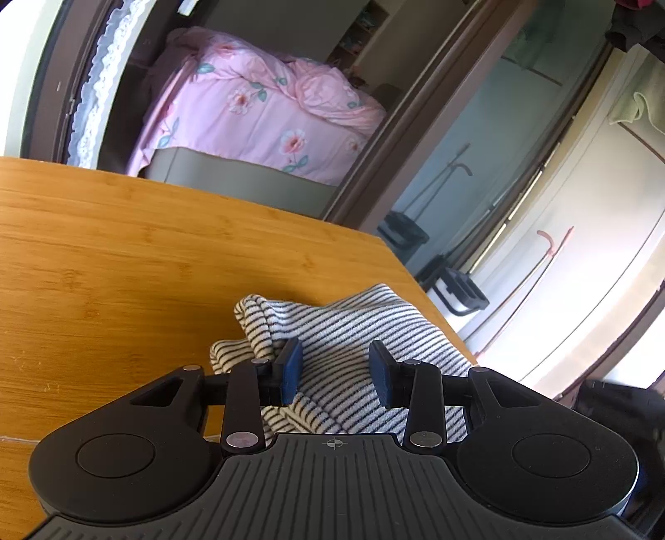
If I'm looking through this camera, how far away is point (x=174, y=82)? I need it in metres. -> 0.822 metres
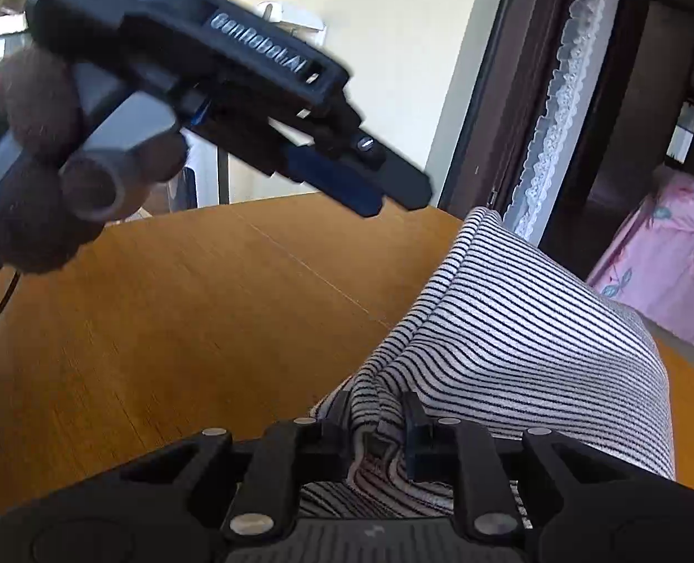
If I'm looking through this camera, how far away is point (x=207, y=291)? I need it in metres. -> 0.292 metres
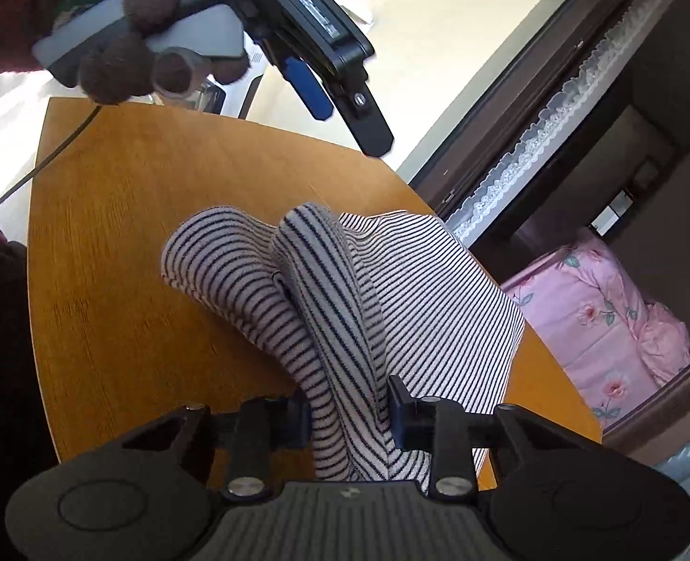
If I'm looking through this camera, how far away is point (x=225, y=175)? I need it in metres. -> 0.286 metres
